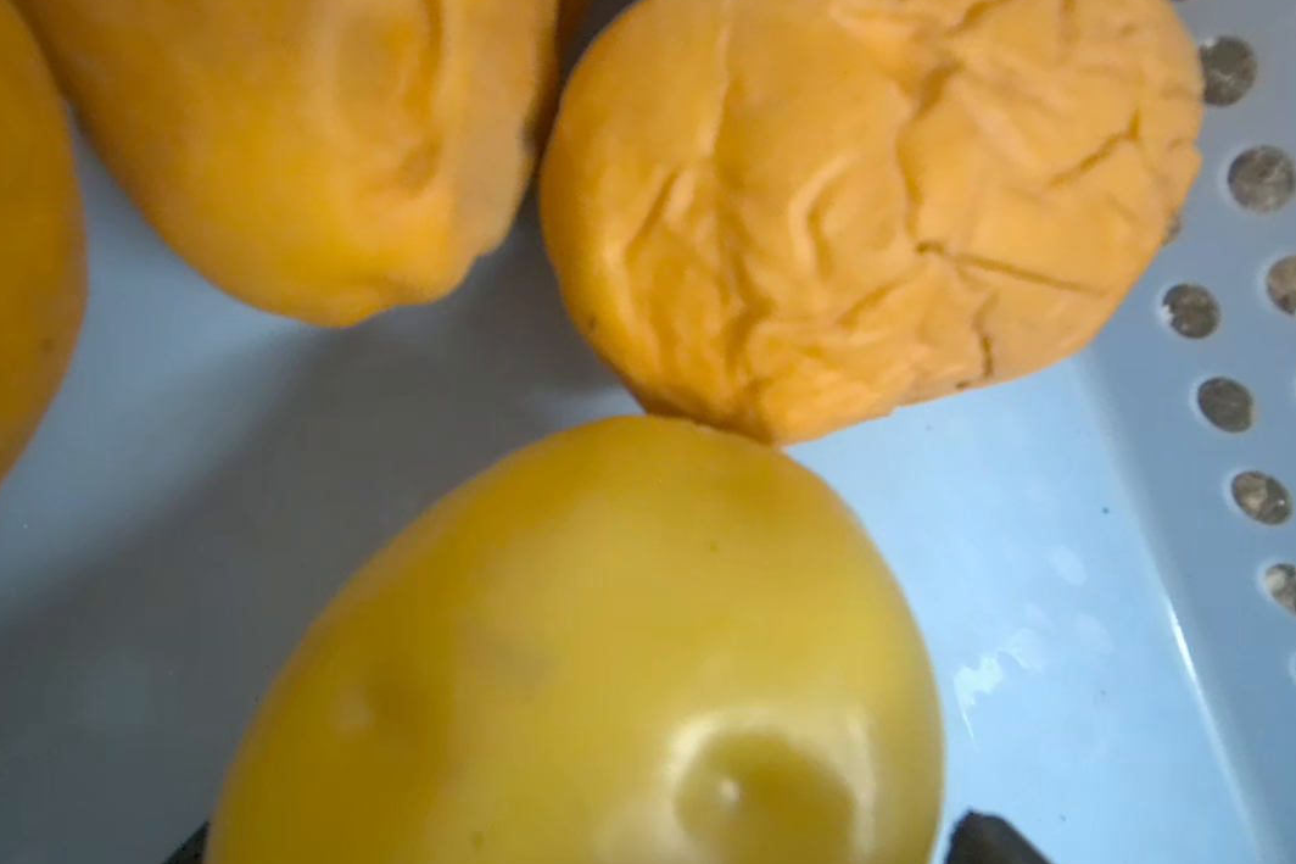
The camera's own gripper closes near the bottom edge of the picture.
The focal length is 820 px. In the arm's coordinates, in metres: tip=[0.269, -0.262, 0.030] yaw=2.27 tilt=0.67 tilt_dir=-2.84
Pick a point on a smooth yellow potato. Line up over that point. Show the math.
Smooth yellow potato: pixel (558, 683)
Going straight down, the gripper lands at: (604, 862)
Error right in the image ≈ -0.013 m
Error up in the image ≈ 0.024 m
Image right, in the arm's axes = (cos(yaw), sin(yaw)) = (cos(2.27), sin(2.27)) = (-0.644, 0.765)
Image up, in the arm's axes = (-sin(yaw), cos(yaw)) = (-0.765, -0.644)
Move = error right · image right + error up · image up = -0.013 · (-0.644, 0.765) + 0.024 · (-0.765, -0.644) = (-0.010, -0.025) m
Target = tip + move = (0.269, -0.262) + (-0.010, -0.025) = (0.259, -0.287) m
Length of the move = √((-0.010)² + (-0.025)²) = 0.027 m
Lined up to begin with (within 0.02 m)? 0.027 ≥ 0.02, so no
